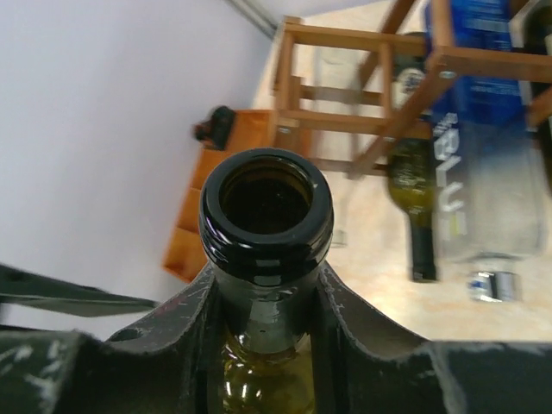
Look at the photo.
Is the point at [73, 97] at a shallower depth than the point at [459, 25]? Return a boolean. false
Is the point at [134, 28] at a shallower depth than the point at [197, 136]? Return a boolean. true
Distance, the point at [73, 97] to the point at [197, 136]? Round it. It's about 23 centimeters.
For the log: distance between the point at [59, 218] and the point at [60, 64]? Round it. Looks like 25 centimeters.
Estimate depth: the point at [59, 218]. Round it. 62 centimeters, roughly.
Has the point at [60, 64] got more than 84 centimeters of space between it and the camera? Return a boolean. false
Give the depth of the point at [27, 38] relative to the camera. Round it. Close to 55 centimeters.
